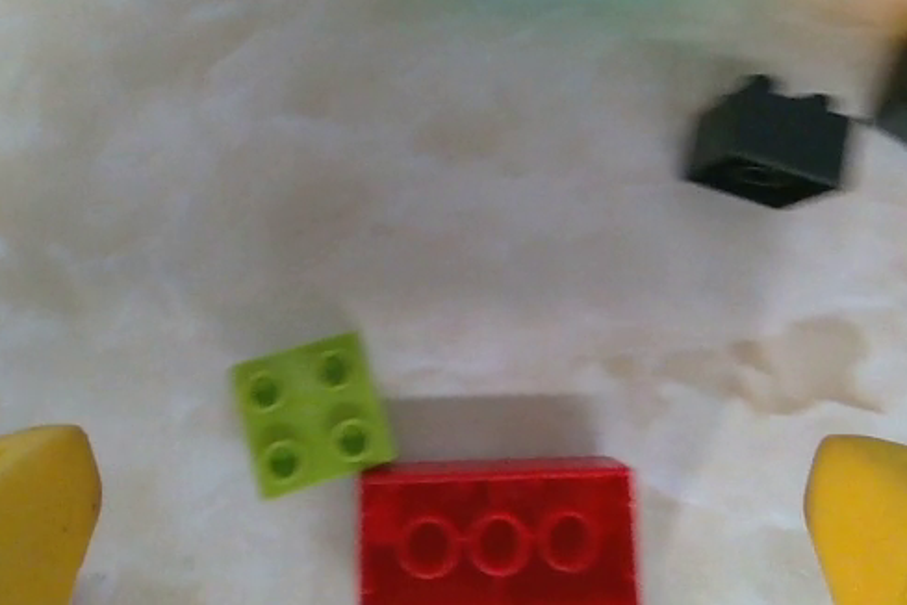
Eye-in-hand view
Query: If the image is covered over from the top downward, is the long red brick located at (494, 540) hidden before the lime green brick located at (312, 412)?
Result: no
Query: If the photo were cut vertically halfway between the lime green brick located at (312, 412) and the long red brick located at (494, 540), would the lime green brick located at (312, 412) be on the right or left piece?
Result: left
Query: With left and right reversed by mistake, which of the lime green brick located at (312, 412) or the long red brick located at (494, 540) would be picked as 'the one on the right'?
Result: the lime green brick
